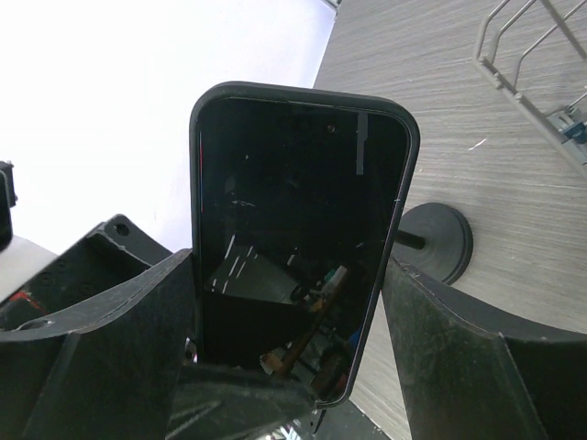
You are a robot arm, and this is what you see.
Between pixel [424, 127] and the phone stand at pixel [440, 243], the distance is 18.0 cm.
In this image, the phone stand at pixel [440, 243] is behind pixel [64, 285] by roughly 26.7 cm.
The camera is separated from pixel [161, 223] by 74.6 cm.
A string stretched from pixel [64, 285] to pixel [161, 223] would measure 61.1 cm.
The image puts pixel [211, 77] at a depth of 74.1 cm.
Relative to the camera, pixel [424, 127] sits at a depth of 51.0 cm.
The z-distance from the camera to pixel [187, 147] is 74.3 cm.
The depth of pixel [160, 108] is 70.1 cm.
